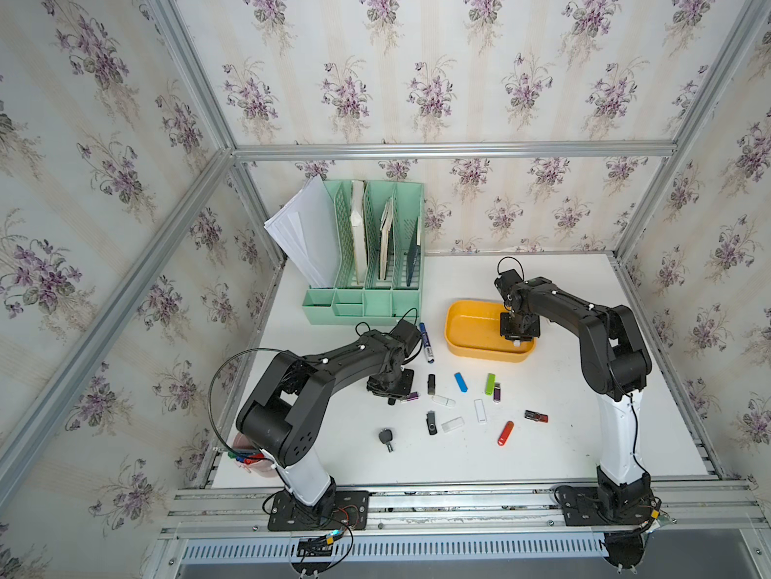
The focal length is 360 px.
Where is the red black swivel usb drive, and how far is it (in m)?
(528, 414), 0.876 m
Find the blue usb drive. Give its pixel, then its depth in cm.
(458, 376), 94.6 cm
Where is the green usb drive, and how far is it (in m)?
(491, 378), 0.933 m
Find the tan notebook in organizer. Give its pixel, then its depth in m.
(386, 225), 1.007 m
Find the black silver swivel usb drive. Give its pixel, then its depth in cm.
(430, 417), 87.8 cm
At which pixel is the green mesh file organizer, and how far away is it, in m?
(379, 231), 1.000 m
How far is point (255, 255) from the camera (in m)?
1.123
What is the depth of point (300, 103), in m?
0.891
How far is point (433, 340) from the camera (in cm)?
102.4
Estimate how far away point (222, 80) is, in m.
0.839
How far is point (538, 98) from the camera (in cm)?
90.2
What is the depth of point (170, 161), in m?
0.773
